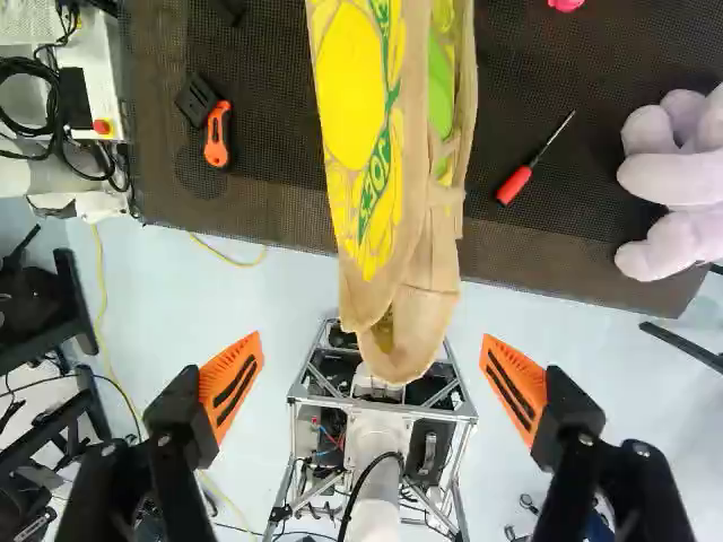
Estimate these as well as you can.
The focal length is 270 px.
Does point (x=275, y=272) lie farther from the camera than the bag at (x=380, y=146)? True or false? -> True
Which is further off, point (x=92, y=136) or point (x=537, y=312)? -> point (x=537, y=312)
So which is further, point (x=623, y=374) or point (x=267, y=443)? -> point (x=267, y=443)
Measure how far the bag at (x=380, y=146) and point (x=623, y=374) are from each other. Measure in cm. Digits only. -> 177.5
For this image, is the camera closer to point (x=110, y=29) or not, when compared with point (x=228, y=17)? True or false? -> False
